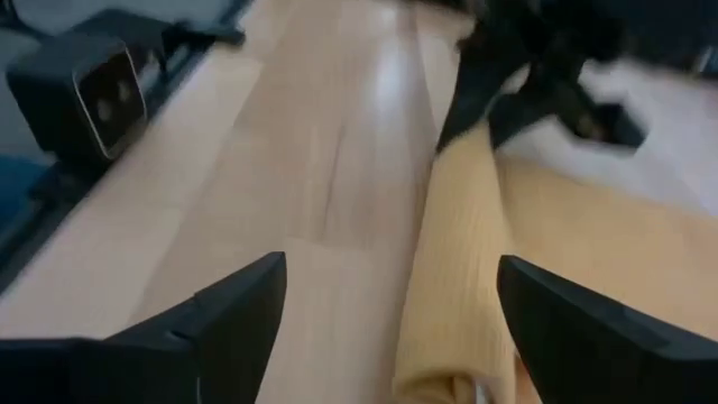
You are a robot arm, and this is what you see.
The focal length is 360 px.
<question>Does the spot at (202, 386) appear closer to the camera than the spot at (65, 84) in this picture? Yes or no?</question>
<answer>Yes</answer>
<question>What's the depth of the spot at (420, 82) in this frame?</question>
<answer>32.6 centimetres</answer>
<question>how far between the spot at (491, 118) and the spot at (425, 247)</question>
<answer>11.4 centimetres</answer>
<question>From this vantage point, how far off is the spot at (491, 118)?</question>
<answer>23.8 centimetres</answer>
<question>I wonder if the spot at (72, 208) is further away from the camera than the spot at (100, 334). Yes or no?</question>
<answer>Yes</answer>
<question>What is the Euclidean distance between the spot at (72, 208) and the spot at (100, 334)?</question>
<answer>6.5 centimetres</answer>
